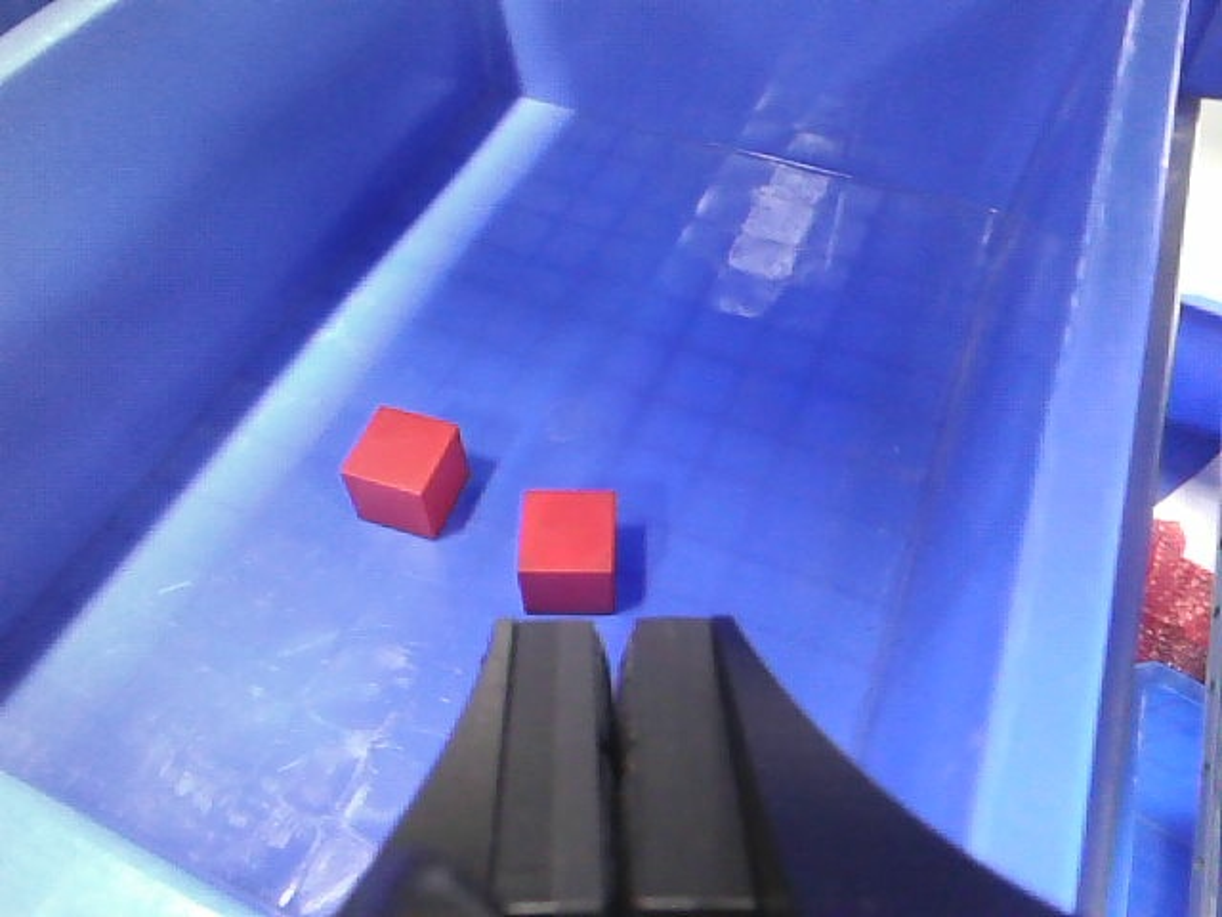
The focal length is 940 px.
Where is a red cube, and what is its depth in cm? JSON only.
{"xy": [405, 472], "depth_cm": 37.1}
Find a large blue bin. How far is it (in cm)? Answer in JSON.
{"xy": [791, 272], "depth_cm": 49.7}
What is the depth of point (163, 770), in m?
0.329
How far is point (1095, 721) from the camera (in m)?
0.175
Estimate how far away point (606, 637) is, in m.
0.355
